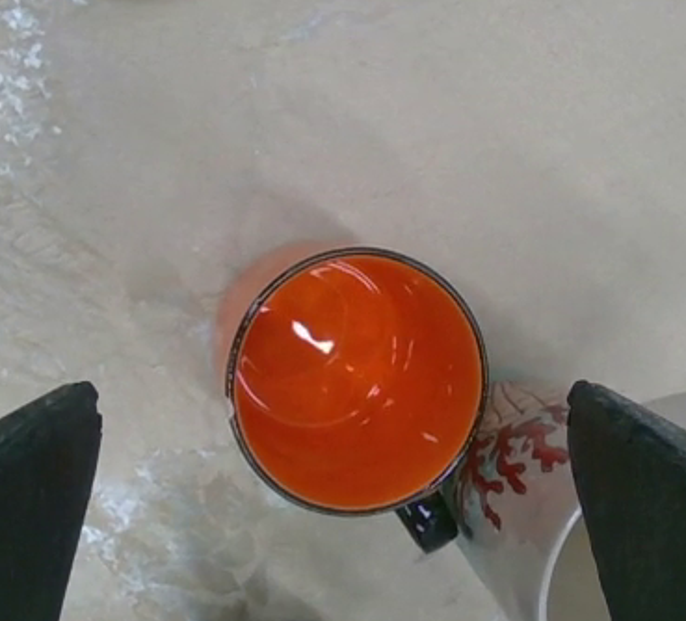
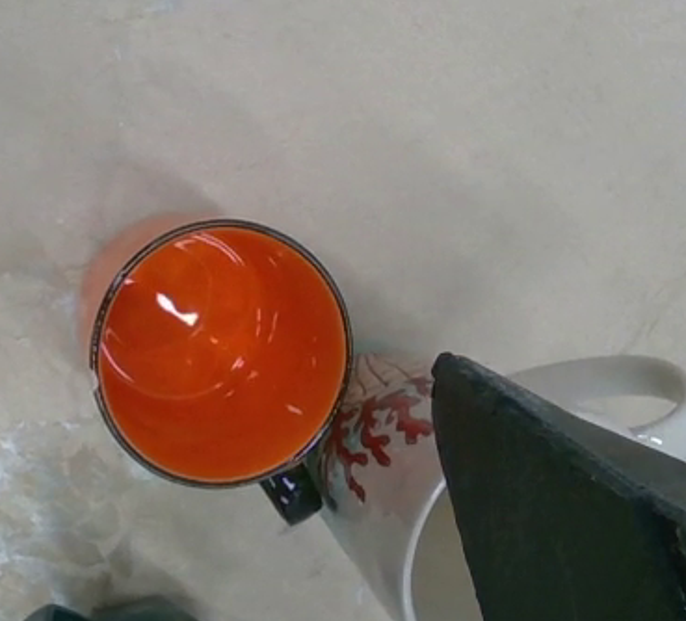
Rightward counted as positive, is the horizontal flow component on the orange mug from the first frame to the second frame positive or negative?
negative
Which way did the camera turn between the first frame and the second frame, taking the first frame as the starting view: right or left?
right
